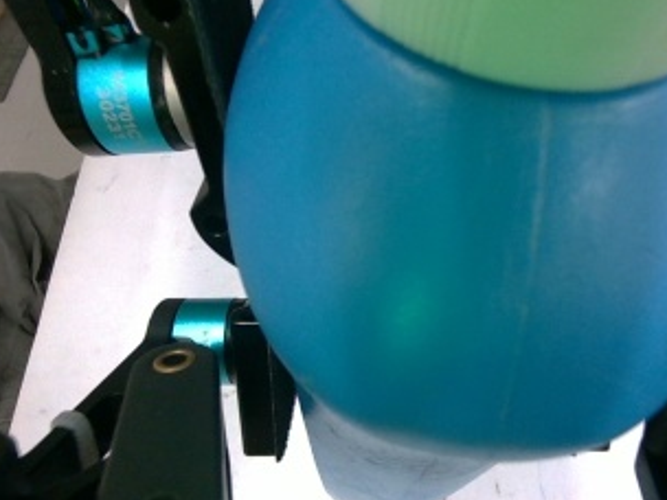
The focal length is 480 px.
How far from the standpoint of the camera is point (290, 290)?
4.5 cm

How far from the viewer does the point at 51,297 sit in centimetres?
31.6

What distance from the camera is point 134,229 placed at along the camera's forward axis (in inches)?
13.31

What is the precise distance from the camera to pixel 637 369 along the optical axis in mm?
41

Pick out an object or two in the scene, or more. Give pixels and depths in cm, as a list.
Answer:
- blue shoulder (477,235): 3.8 cm

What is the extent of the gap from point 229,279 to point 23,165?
119.2 centimetres

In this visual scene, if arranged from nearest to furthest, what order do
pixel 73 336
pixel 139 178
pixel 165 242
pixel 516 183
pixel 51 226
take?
pixel 516 183 < pixel 73 336 < pixel 165 242 < pixel 139 178 < pixel 51 226

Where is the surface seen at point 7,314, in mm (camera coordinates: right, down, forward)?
(-239, 47, 362)

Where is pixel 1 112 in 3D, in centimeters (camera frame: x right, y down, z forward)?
(-89.3, -37.1, 132.3)

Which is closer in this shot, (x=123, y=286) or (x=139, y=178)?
(x=123, y=286)

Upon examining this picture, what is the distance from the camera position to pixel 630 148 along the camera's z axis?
0.037 m

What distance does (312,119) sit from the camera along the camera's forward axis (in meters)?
0.041

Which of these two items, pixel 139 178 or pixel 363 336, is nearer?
pixel 363 336

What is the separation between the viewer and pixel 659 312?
1.58 inches

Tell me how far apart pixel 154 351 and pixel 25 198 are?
0.402 meters

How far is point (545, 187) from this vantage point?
0.037 m

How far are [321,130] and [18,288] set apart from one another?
388mm
